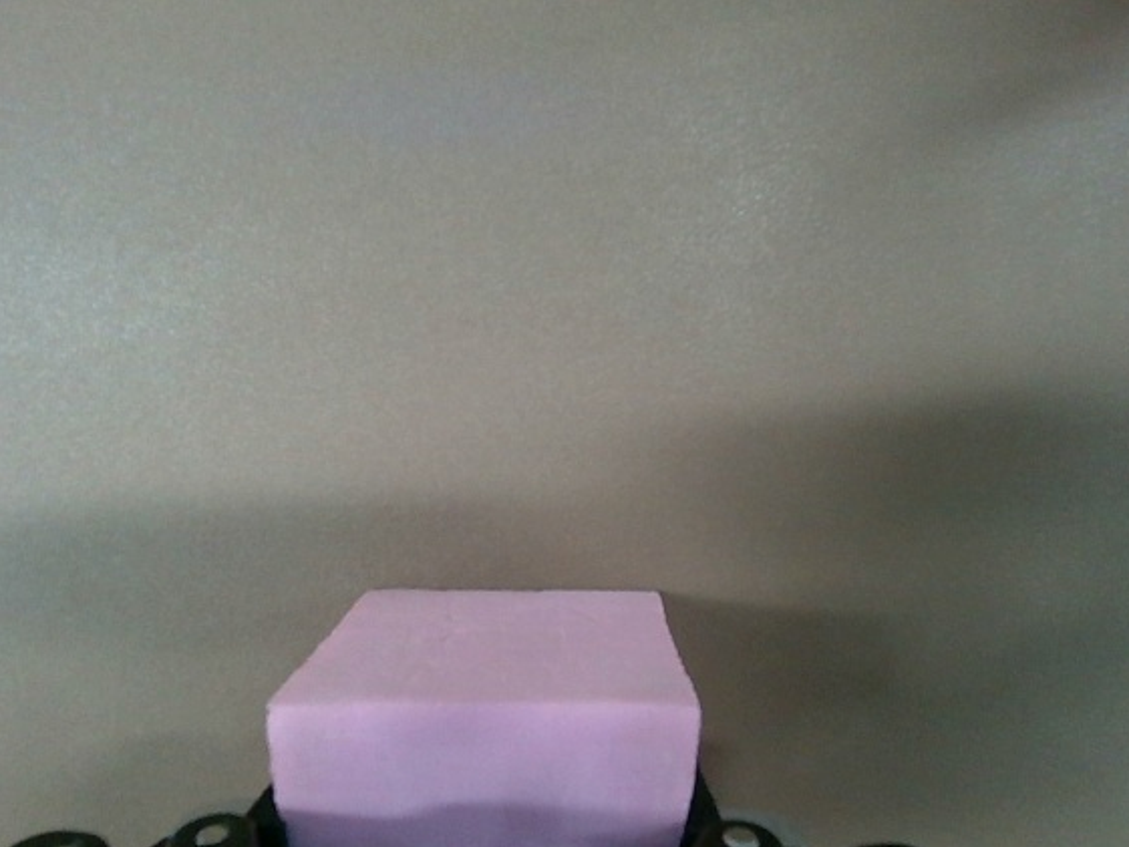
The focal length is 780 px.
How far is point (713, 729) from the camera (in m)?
0.170
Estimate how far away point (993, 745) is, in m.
0.170
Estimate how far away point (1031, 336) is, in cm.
15.8
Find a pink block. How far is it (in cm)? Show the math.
Location: (484, 751)
Edges: (274, 776), (693, 776)
Size in the image = 693 - 274 = 419 px
Real size: about 6.4 cm
Distance = focal length * real size / size in the image = 780 * 6.4 / 419 = 11.9 cm
